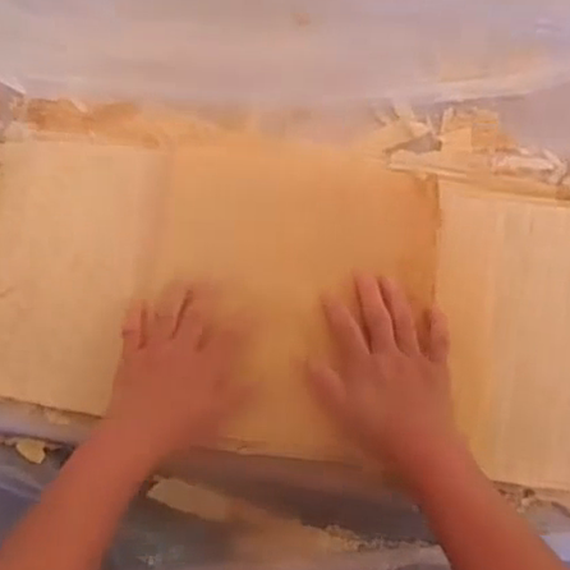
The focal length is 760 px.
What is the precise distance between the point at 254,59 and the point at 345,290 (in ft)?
0.965

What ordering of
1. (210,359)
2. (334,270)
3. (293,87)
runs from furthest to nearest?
(293,87) > (334,270) > (210,359)

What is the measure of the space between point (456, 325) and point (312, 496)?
0.202 metres

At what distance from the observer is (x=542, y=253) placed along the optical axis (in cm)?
71.7

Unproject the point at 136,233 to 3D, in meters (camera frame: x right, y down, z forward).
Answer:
(-0.142, -0.049, 0.728)

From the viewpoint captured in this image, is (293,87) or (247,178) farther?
(293,87)

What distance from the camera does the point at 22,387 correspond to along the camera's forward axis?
66.9 centimetres

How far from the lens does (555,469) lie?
657 millimetres

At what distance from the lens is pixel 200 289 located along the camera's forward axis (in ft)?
2.247

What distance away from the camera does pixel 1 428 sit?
0.663 m

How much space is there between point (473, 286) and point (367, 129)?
20.2 centimetres

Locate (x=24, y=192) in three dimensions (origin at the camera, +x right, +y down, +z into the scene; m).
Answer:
(-0.250, -0.088, 0.730)

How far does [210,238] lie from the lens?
0.704 metres

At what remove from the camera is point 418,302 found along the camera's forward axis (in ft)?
2.306

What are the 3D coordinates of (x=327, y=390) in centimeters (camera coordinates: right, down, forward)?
(3.7, 9.2, 65.8)

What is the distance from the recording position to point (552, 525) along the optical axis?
651 mm

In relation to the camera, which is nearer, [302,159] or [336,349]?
[336,349]

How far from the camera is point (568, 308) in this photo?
0.705 metres

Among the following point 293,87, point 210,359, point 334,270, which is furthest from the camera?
point 293,87

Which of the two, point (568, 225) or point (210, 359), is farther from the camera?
point (568, 225)

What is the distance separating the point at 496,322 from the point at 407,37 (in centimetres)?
34.1

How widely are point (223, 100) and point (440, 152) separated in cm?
22.7

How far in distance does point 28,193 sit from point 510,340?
470mm
